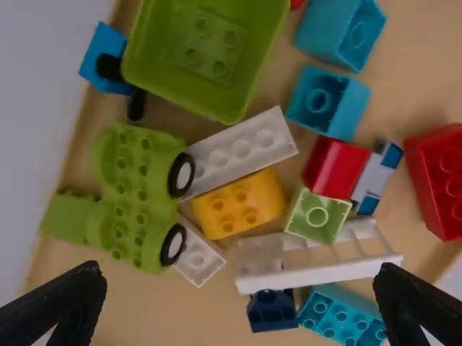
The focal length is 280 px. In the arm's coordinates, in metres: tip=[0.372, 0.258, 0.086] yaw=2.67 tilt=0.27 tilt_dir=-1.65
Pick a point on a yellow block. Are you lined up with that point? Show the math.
Yellow block: at (250, 201)
Where the gripper would land: (252, 201)
Error right in the picture ≈ -0.001 m
Error up in the picture ≈ 0.000 m
Picture right, in the arm's axes = (cos(yaw), sin(yaw)) = (cos(2.67), sin(2.67)) = (-0.891, 0.454)
Picture up, in the arm's axes = (-sin(yaw), cos(yaw)) = (-0.454, -0.891)
Move = error right × picture right + error up × picture up = -0.001 × (-0.891, 0.454) + 0.000 × (-0.454, -0.891) = (0.001, 0.000) m
New position = tip + move = (0.372, 0.258) + (0.001, 0.000) = (0.373, 0.258) m
Distance to move = √(0.001² + 0.000²) = 0.001 m
Lined up (within 0.02 m)? 0.001 < 0.02, so yes
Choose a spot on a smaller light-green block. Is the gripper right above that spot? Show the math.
Smaller light-green block: at (318, 216)
Where the gripper would land: (252, 201)
Error right in the picture ≈ 0.042 m
Error up in the picture ≈ -0.010 m
Picture right, in the arm's axes = (cos(yaw), sin(yaw)) = (cos(2.67), sin(2.67)) = (-0.891, 0.454)
Picture up, in the arm's axes = (-sin(yaw), cos(yaw)) = (-0.454, -0.891)
Move = error right × picture right + error up × picture up = 0.042 × (-0.891, 0.454) + (-0.010) × (-0.454, -0.891) = (-0.033, 0.028) m
New position = tip + move = (0.372, 0.258) + (-0.033, 0.028) = (0.339, 0.286) m
Distance to move = √((-0.033)² + 0.028²) = 0.043 m
Lined up (within 0.02 m)? 0.043 ≥ 0.02, so no
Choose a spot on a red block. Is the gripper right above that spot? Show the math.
Red block: at (334, 167)
Where the gripper would land: (252, 201)
Error right in the picture ≈ 0.048 m
Error up in the picture ≈ 0.023 m
Picture right, in the arm's axes = (cos(yaw), sin(yaw)) = (cos(2.67), sin(2.67)) = (-0.891, 0.454)
Picture up, in the arm's axes = (-sin(yaw), cos(yaw)) = (-0.454, -0.891)
Move = error right × picture right + error up × picture up = 0.048 × (-0.891, 0.454) + 0.023 × (-0.454, -0.891) = (-0.053, 0.001) m
New position = tip + move = (0.372, 0.258) + (-0.053, 0.001) = (0.319, 0.259) m
Distance to move = √((-0.053)² + 0.001²) = 0.053 m
Lined up (within 0.02 m)? 0.053 ≥ 0.02, so no
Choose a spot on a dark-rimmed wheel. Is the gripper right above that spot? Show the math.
Dark-rimmed wheel: at (175, 239)
Where the gripper would land: (252, 201)
Error right in the picture ≈ -0.049 m
Error up in the picture ≈ -0.025 m
Picture right, in the arm's axes = (cos(yaw), sin(yaw)) = (cos(2.67), sin(2.67)) = (-0.891, 0.454)
Picture up, in the arm's axes = (-sin(yaw), cos(yaw)) = (-0.454, -0.891)
Move = error right × picture right + error up × picture up = -0.049 × (-0.891, 0.454) + (-0.025) × (-0.454, -0.891) = (0.055, 0.000) m
New position = tip + move = (0.372, 0.258) + (0.055, 0.000) = (0.427, 0.258) m
Distance to move = √(0.055² + 0.000²) = 0.055 m
Lined up (within 0.02 m)? 0.055 ≥ 0.02, so no
